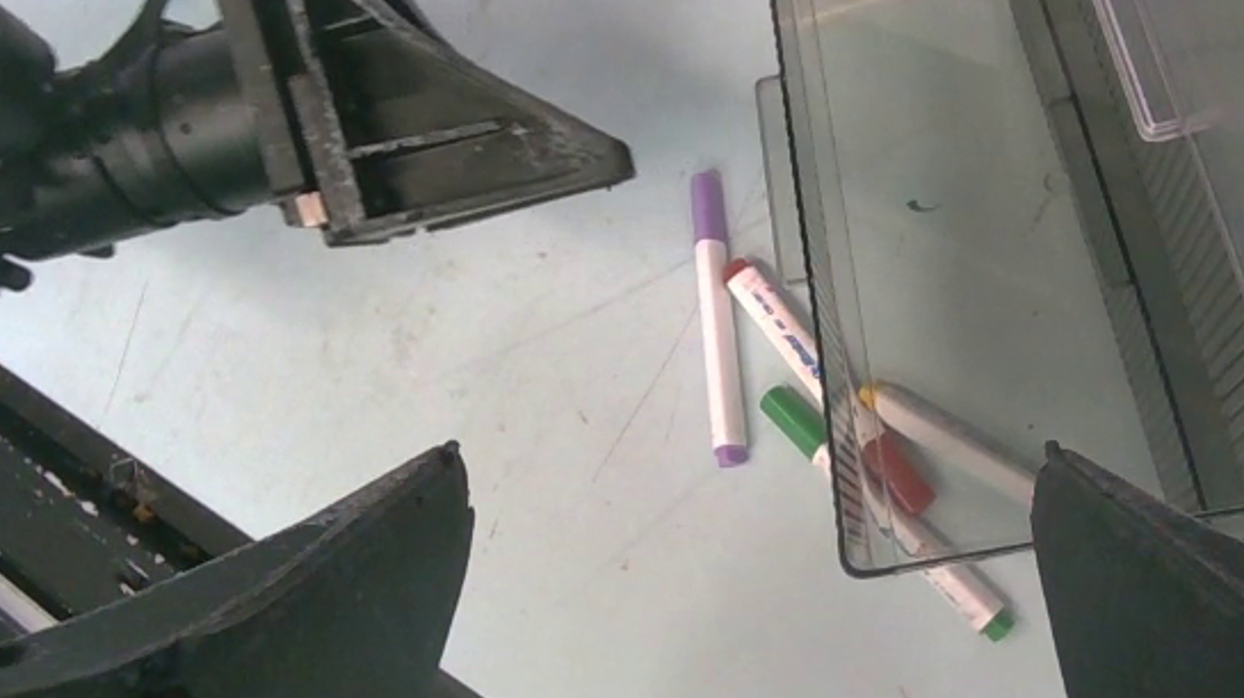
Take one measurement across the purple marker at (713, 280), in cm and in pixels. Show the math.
True size ≈ 12.5 cm
Edge pixels: (703, 172), (731, 467)
Apparent size = √((731 − 703)² + (467 − 172)²) = 296 px
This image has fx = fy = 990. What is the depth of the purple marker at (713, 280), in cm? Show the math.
Distance = focal length × true size ÷ apparent size = 990 × 12.5 ÷ 296 = 41.8 cm
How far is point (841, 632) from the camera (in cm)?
35.8
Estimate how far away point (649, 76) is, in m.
0.438
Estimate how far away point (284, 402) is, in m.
0.438
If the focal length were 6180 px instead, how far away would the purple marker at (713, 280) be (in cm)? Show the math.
Distance = focal length × true size ÷ apparent size = 6180 × 12.5 ÷ 296 = 261.0 cm
